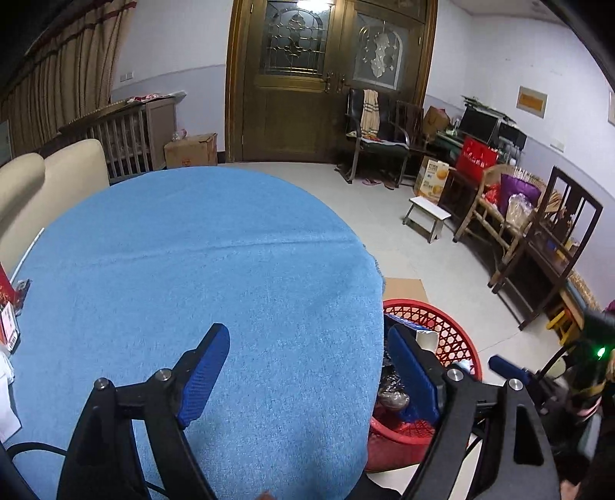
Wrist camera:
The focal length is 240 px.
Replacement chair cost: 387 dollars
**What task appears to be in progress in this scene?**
The specific task is unclear, although one of the grippers is positioned over a basket of assorted items.

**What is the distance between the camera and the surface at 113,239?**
Maybe 13.2 in.

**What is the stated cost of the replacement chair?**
The stated cost of the replacement chair is 387 dollars.

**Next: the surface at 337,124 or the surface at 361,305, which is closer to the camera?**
That would be the surface at 361,305.

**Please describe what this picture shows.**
The picture shows a room with a large surface covered in blue fabric, a red basket holding assorted items, several chairs along the right side, a double door at the back, and dark gripper parts with blue pads in the foreground.

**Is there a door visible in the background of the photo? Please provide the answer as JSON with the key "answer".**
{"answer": "yes"}

